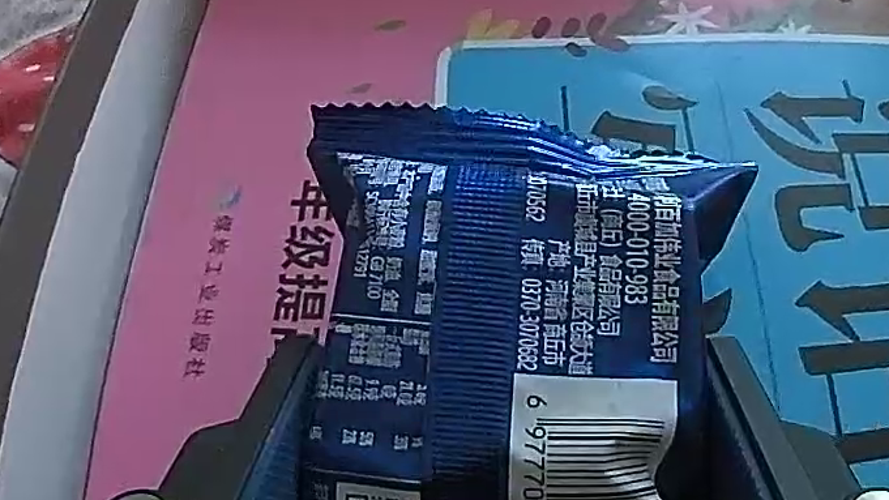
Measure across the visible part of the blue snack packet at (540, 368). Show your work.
True size ≈ 5.2 cm
Endpoints: (321, 355), (704, 379)
Apparent size = √((704 - 321)² + (379 - 355)²) = 384 px
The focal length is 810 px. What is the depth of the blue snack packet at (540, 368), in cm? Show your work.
Depth = focal length · true size / apparent size = 810 · 5.2 / 384 = 11.0 cm
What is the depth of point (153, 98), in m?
0.165
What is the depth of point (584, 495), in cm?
9.7
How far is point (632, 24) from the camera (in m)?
0.183
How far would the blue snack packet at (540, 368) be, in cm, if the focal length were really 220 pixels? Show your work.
Depth = focal length · true size / apparent size = 220 · 5.2 / 384 = 3.0 cm
